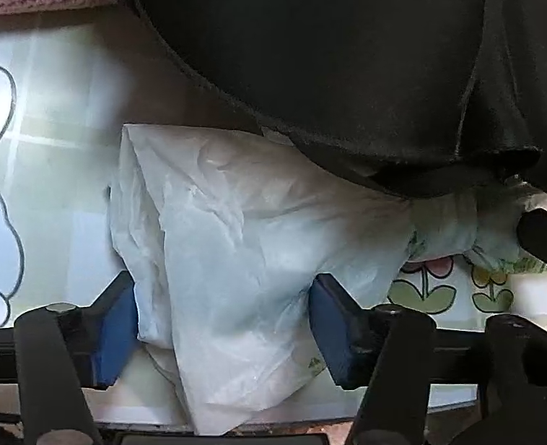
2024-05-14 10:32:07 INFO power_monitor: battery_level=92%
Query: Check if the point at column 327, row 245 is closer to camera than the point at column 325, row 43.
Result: nope
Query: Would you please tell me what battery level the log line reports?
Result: It reports 92%.
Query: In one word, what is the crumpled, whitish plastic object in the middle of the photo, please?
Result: Bag
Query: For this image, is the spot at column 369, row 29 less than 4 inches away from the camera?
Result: nope
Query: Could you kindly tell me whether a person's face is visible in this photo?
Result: No, there isn't one.
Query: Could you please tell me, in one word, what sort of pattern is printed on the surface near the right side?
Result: Floral
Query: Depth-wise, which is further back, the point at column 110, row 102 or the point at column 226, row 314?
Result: the point at column 110, row 102
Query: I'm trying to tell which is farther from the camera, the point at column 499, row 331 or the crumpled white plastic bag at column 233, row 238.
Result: Looks like the crumpled white plastic bag at column 233, row 238.
